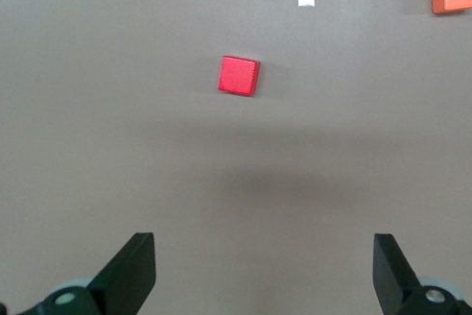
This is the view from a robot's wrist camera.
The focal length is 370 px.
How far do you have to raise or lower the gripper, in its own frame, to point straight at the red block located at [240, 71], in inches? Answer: Up 2.9 in.
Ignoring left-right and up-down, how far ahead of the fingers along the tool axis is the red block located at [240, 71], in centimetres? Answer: 36.5 cm.
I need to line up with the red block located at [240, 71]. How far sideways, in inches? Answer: Left 2.3 in.
